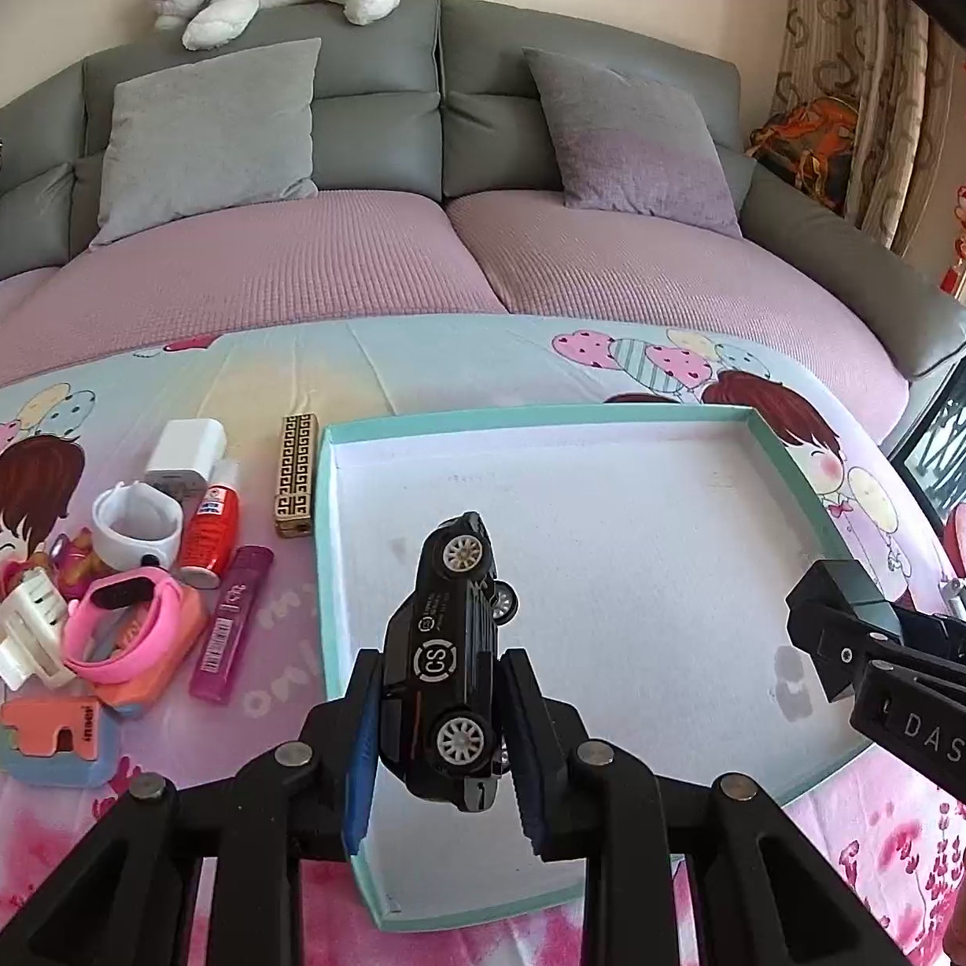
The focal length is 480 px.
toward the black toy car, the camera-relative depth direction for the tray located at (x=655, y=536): closer
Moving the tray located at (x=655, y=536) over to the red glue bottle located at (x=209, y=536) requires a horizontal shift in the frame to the left.
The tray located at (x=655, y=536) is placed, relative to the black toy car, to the right in this shot.
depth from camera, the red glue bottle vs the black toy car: farther
